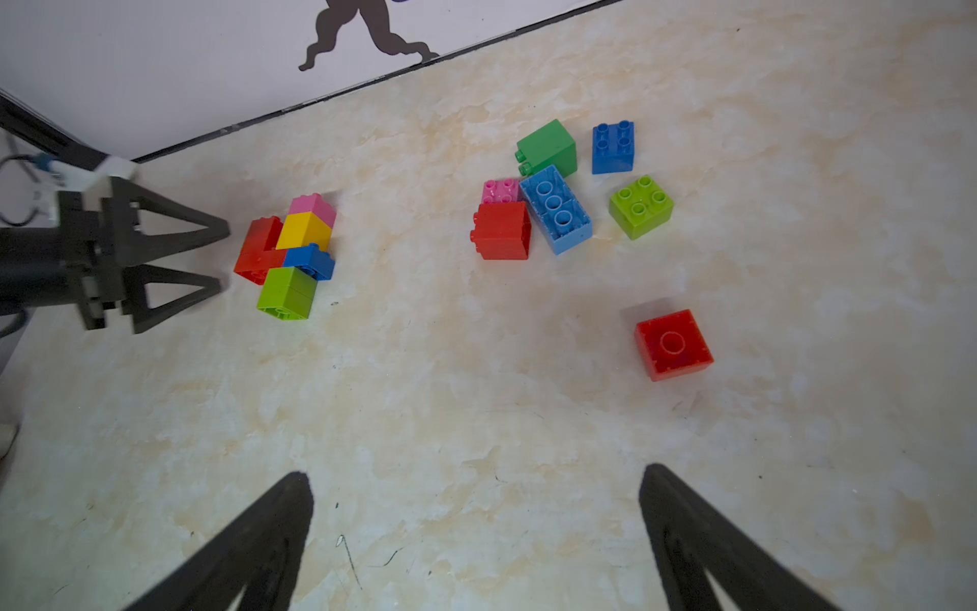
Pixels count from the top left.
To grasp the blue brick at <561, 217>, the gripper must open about 1.4 inches.
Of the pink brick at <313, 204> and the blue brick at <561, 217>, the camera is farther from the pink brick.
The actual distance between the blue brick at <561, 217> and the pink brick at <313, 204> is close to 9.8 inches.
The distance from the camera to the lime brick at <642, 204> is 9.7 inches.
